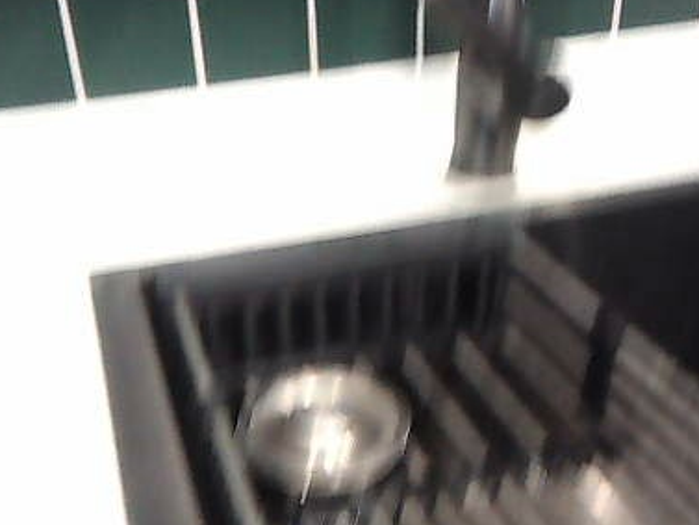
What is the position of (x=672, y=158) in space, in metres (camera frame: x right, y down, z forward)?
(0.213, -0.068, 0.572)

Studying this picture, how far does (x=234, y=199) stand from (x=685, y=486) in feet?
1.013

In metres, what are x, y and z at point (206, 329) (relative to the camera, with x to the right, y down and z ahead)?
(-0.077, 0.036, 0.448)

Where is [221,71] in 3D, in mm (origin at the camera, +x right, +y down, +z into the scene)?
(-84, -125, 558)

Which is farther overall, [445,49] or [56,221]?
[445,49]

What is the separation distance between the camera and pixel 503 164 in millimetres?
549

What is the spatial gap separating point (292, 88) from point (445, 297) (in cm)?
18.8

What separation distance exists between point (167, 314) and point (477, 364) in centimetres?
17.8

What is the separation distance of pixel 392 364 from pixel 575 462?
0.124 metres

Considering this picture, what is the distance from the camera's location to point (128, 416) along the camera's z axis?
1.078 ft

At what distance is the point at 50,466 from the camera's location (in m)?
0.306

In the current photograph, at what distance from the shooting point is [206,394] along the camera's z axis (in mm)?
355

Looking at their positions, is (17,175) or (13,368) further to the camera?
(17,175)

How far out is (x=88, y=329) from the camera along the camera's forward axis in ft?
1.296

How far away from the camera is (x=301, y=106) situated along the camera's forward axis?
0.572 meters

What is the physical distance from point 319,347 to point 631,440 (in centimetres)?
17.4

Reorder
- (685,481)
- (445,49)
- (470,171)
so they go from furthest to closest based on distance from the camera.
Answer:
1. (445,49)
2. (470,171)
3. (685,481)

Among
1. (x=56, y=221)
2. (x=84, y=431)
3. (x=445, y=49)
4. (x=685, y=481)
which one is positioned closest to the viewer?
(x=84, y=431)

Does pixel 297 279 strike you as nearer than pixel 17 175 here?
Yes

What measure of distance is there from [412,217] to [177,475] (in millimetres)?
236

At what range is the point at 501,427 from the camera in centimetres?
43.9

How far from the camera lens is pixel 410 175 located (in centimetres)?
56.2

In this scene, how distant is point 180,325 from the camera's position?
40.4 centimetres
